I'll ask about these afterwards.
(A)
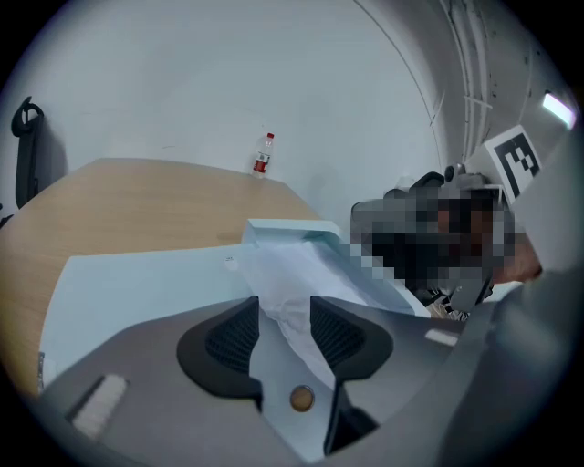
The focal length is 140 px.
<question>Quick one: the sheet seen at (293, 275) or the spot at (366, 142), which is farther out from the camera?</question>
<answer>the spot at (366, 142)</answer>
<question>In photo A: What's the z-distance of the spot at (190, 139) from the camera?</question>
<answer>46.6 centimeters</answer>
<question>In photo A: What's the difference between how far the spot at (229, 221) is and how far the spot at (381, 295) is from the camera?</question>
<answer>7.8 centimeters</answer>
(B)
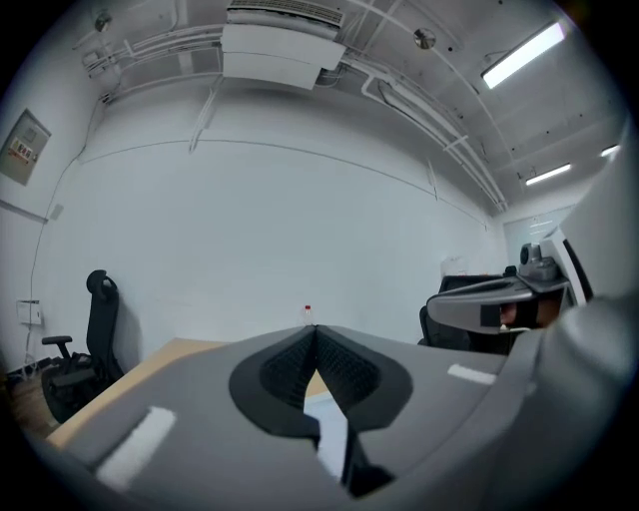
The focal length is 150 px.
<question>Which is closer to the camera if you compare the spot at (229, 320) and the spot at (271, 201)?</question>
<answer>the spot at (229, 320)</answer>
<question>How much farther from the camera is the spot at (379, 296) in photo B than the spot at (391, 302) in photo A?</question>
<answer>91.2 centimeters</answer>
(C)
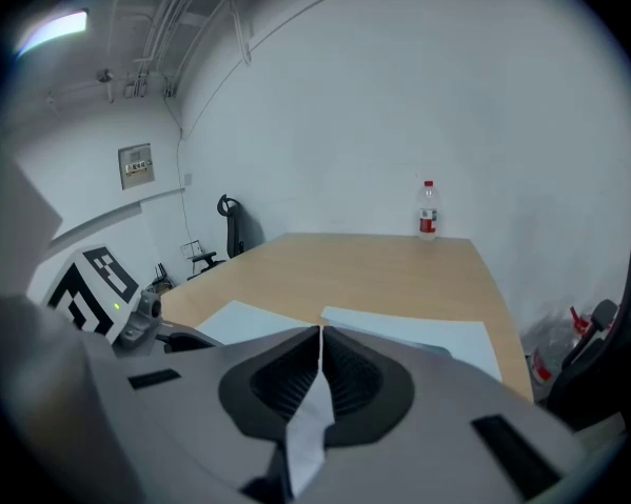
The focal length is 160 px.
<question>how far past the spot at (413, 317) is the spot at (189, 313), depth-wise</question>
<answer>12.3 centimeters</answer>
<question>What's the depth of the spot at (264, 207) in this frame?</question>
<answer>109.1 centimeters</answer>
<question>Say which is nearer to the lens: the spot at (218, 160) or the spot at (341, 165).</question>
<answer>the spot at (341, 165)</answer>
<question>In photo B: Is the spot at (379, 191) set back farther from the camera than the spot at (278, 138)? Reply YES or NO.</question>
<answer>YES</answer>
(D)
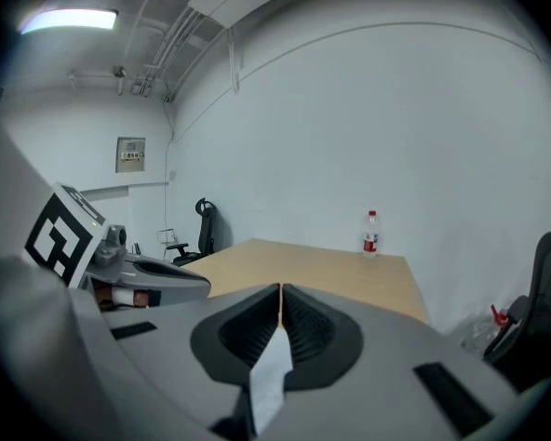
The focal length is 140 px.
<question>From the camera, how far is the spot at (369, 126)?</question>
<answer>51.5 centimeters</answer>
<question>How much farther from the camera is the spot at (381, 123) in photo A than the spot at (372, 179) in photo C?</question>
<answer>16.1 centimeters</answer>
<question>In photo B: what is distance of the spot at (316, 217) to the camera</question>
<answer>102.9 centimeters</answer>
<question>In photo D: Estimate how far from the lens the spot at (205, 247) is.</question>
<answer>117.1 centimeters</answer>
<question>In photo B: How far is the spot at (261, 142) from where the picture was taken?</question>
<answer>97.1 centimeters</answer>
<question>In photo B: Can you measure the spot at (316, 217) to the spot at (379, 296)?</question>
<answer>78.9 centimeters</answer>
